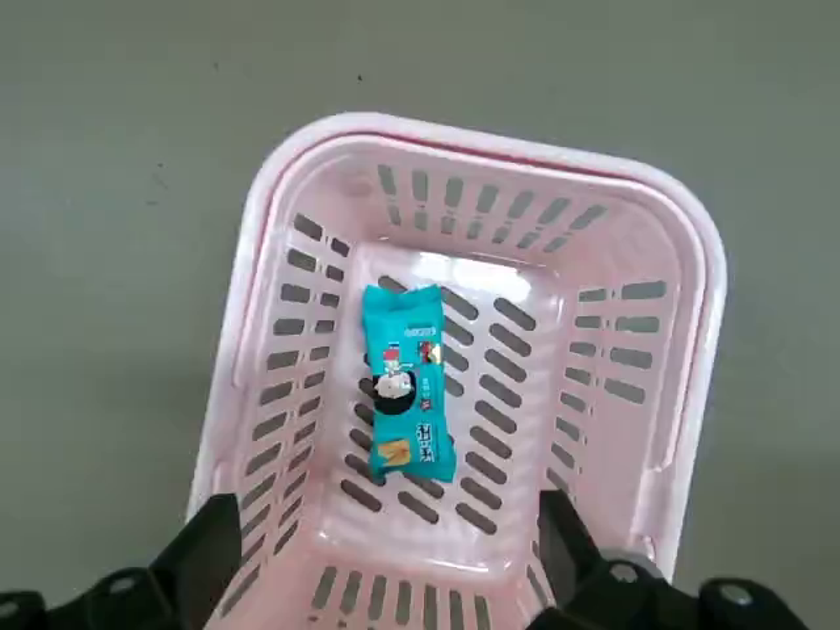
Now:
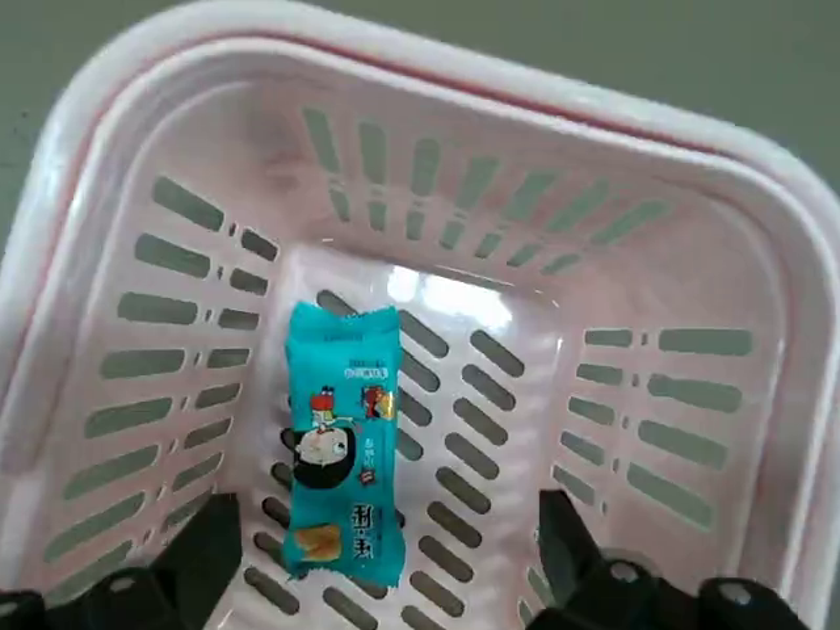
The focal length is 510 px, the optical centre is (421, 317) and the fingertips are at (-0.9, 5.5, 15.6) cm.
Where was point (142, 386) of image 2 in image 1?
[287, 341]
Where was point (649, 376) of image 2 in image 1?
[615, 318]
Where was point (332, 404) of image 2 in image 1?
[398, 355]
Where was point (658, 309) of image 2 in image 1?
[618, 272]
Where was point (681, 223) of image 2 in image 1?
[617, 216]
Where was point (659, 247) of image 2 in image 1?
[610, 231]
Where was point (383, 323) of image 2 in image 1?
[429, 297]
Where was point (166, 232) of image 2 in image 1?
[298, 245]
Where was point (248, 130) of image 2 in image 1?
[343, 179]
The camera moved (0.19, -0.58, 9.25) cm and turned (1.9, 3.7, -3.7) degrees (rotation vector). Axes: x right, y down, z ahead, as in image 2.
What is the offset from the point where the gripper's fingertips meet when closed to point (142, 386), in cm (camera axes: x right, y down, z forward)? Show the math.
In image 1: (287, 341)
Lens distortion: small
Without the rotation = (287, 341) rotated by (-1.9, -3.7, 3.7) degrees = (249, 349)
Parallax in x = 249 - 142 = 107 px
Pixels from centre = 249 - 421 = -172 px
Depth = (focal length · move right - pixels from centre · move ahead) / parallax = (510 · 0.19 - (-172) · 9.25) / 107 = (96.9 - (-1591)) / 107 = 1687.9 / 107 = 15.8 cm
Right of the camera = (x - centre x) · depth / focal length = (142 - 421) · 15.8 / 510 = -8.6 cm
Down from the camera = (y - centre y) · depth / focal length = (386 - 317) · 15.8 / 510 = 2.1 cm
Offset = (right, down, depth) - fingertips = (-8.6, 2.1, 15.8) - (-0.9, 5.5, 15.6) = (-7.7, -3.4, 0.2) cm
Would closing now pinch that exact spot? no
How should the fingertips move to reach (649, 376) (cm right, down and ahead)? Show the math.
In image 1: (615, 318)
Lens distortion: small
Without the rotation = (615, 318) rotated by (-1.9, -3.7, 3.7) degrees = (577, 346)
Parallax in x = 577 - 649 = -72 px
Pixels from centre = 577 - 421 = 156 px
Depth = (focal length · move right - pixels from centre · move ahead) / parallax = (510 · 0.19 - 156 · 9.25) / (-72) = (96.9 - 1443) / (-72) = -1346.1 / (-72) = 18.7 cm
Right of the camera = (x - centre x) · depth / focal length = (649 - 421) · 18.7 / 510 = 8.4 cm
Down from the camera = (y - centre y) · depth / focal length = (376 - 317) · 18.7 / 510 = 2.2 cm
Offset = (right, down, depth) - fingertips = (8.4, 2.2, 18.7) - (-0.9, 5.5, 15.6) = (9.3, -3.3, 3.1) cm
Would closing now pinch that exact spot? no
